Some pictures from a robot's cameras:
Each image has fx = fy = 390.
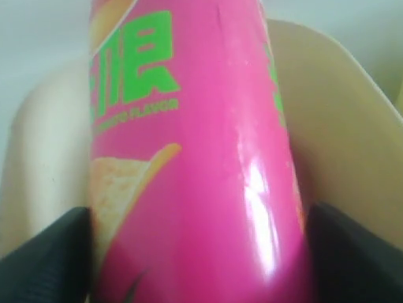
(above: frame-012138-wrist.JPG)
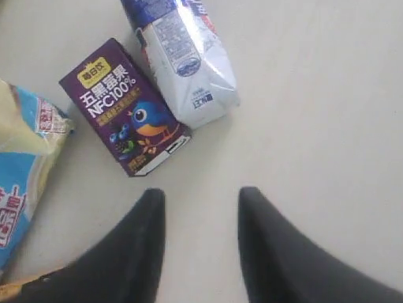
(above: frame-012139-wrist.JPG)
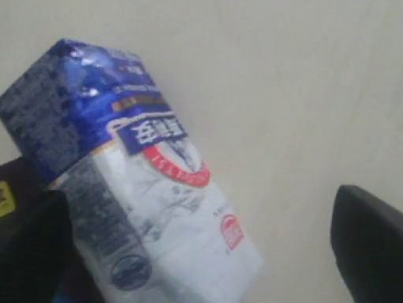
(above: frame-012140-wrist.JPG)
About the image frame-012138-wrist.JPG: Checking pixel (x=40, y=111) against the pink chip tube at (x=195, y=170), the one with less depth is the pink chip tube at (x=195, y=170).
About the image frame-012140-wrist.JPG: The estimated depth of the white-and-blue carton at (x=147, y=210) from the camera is 12.0 cm.
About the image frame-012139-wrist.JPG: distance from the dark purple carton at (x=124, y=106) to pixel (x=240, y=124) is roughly 8.4 cm
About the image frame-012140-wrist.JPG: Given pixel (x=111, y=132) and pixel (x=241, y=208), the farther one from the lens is pixel (x=241, y=208).
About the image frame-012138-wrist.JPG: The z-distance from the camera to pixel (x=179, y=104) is 9.4 cm.
